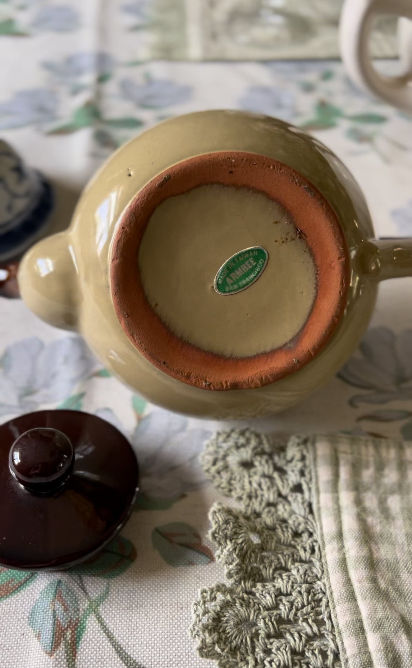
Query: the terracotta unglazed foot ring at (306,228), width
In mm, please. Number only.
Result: 84
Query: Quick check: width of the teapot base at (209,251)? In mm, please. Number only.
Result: 84
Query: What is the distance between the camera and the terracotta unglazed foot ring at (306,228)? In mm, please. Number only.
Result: 301
